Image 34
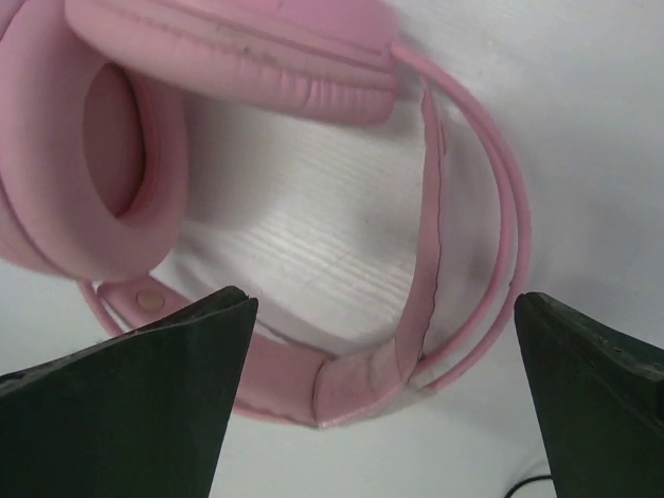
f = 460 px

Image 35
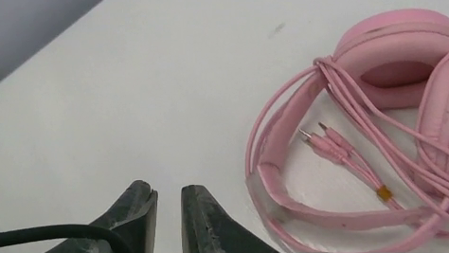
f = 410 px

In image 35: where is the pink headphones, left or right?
right
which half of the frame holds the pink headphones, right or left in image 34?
left
